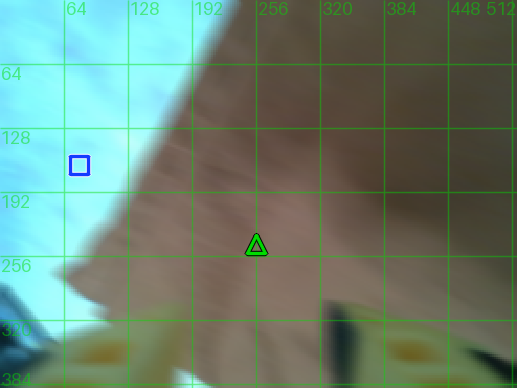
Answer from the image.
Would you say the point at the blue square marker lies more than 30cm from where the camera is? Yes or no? no
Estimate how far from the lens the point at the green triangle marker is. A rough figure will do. approx. 17cm
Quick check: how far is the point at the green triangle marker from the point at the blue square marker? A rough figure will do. approx. 14cm
